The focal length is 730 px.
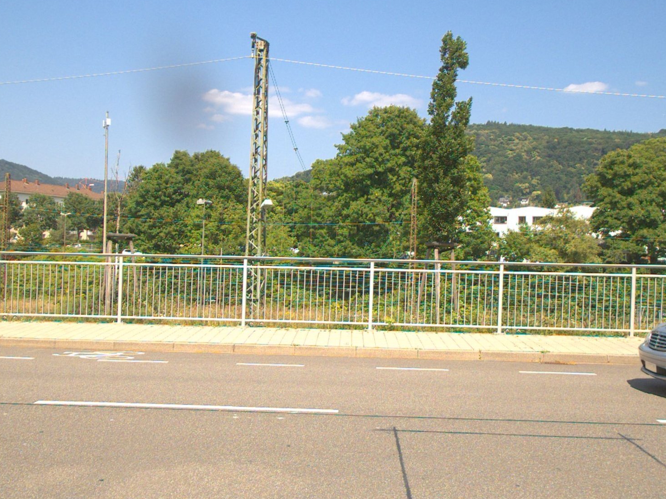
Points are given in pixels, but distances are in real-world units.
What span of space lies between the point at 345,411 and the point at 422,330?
7.12m

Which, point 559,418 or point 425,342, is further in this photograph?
point 425,342

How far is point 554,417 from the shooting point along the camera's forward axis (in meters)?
7.00

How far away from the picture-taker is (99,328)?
43.8 feet

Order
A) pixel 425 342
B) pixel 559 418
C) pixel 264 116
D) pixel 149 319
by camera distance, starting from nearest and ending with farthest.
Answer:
pixel 559 418, pixel 425 342, pixel 149 319, pixel 264 116

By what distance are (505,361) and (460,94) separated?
6.40m

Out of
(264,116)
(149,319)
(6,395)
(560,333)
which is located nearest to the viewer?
(6,395)

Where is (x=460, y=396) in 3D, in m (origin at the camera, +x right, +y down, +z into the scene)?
(1.39, 1.53, 7.99)

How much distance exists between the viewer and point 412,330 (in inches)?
553

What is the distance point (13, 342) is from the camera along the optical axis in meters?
12.1

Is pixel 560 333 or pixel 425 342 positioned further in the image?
pixel 560 333

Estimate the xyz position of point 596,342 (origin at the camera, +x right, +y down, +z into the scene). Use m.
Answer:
(4.58, 1.53, 12.79)

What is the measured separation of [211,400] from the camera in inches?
295

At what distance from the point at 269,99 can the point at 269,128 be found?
1.11 metres

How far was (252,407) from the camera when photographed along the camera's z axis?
7207 mm

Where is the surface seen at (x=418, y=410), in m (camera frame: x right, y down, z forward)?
(0.84, 1.51, 7.19)

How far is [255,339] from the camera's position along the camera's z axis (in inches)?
487

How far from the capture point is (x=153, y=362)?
10297mm

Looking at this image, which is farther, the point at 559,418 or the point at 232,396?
the point at 232,396

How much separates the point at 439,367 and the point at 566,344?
308 centimetres

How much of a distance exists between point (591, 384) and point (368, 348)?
151 inches

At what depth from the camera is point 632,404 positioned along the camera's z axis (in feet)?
25.5

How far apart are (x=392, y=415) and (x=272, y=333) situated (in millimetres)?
6514
